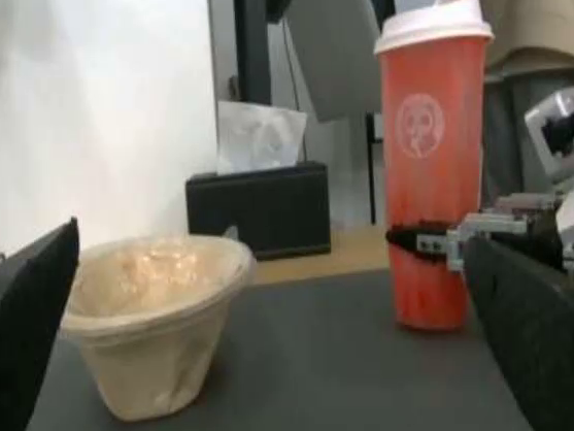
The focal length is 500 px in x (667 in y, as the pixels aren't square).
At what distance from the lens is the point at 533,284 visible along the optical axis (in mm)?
105

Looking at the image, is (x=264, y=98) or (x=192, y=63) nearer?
(x=192, y=63)

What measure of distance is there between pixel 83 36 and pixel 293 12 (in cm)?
132.9

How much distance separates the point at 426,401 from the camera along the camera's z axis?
31.2 centimetres

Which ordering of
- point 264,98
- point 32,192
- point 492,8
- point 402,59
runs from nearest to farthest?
point 402,59, point 32,192, point 264,98, point 492,8

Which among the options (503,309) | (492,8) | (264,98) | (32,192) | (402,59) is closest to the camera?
(503,309)

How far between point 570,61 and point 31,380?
50.47 inches

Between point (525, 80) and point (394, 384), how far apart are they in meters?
1.07

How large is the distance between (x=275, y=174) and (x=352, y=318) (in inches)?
10.76

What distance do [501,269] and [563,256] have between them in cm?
25.1

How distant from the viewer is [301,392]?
0.34 meters

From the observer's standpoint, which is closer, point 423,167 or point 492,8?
point 423,167

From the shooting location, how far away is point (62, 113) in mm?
805

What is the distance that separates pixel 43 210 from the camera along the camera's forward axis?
2.660 feet

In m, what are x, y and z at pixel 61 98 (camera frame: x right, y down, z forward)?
(-0.378, -0.147, 0.803)

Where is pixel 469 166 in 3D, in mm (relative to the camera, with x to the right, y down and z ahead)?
(131, -26, 383)

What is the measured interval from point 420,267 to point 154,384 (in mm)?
210

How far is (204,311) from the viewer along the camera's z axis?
289 mm

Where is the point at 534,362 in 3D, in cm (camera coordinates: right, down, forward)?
(4.9, 2.2, 10.5)

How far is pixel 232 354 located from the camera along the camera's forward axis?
402 millimetres

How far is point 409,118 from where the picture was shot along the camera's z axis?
0.38m

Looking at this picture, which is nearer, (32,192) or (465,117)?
(465,117)

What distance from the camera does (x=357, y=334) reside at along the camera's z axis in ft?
1.38
